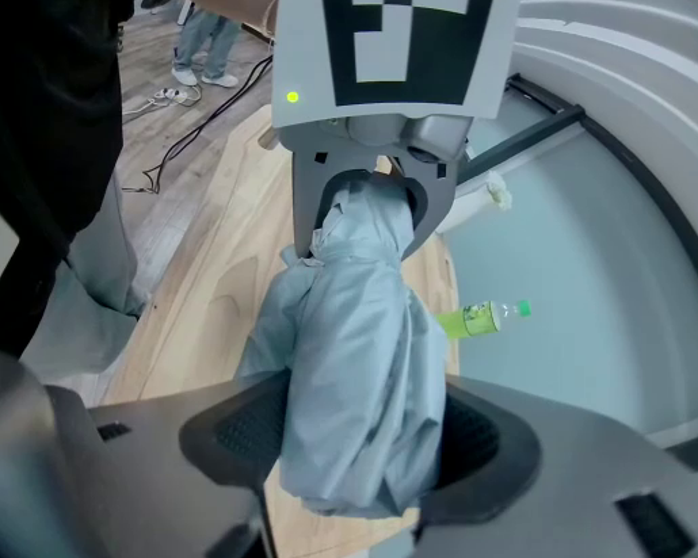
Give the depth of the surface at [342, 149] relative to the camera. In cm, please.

around 10 centimeters

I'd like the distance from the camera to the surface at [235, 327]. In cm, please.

around 22 centimeters

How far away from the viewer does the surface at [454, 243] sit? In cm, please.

around 113 centimeters

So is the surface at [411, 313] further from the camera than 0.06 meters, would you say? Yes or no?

yes

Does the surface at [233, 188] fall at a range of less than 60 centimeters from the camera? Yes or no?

yes

